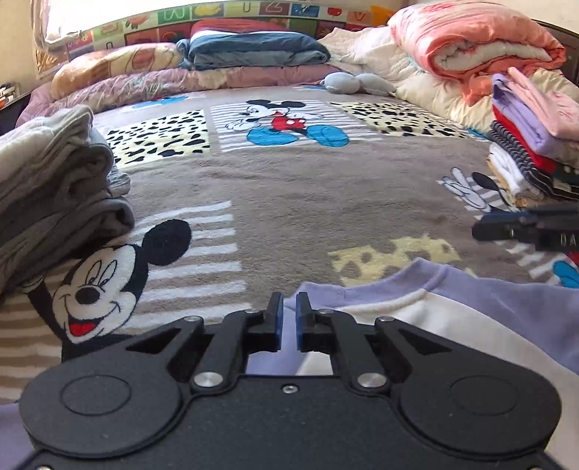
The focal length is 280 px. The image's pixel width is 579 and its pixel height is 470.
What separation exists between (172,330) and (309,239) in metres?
0.192

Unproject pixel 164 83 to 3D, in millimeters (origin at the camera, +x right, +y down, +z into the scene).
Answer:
(-440, -533, 795)

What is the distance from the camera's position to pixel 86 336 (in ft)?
0.552

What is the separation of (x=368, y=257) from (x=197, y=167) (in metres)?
0.272

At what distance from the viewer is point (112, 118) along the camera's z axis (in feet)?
2.156

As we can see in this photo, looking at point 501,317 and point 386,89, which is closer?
point 501,317

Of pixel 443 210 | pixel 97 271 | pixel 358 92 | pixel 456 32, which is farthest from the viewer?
pixel 358 92

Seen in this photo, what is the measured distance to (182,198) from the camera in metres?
0.314

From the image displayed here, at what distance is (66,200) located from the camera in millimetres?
211

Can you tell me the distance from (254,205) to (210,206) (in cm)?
5.0

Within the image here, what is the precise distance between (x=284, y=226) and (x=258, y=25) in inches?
49.32

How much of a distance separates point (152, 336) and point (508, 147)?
54.0 cm

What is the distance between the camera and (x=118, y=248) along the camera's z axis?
0.808ft

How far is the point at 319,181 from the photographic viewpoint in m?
0.346

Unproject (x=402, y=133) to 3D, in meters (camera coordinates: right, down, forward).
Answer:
(0.238, -0.216, 0.523)

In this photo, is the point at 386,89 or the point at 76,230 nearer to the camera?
the point at 76,230

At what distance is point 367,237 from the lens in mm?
270

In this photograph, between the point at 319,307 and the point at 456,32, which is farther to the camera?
the point at 456,32

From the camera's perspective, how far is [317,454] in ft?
0.130

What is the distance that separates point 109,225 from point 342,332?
0.896 ft

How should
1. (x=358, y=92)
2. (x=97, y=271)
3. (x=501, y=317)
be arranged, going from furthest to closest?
1. (x=358, y=92)
2. (x=97, y=271)
3. (x=501, y=317)

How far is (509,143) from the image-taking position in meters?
0.347

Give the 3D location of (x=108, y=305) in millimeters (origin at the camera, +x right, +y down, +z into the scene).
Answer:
(-155, 60, 194)
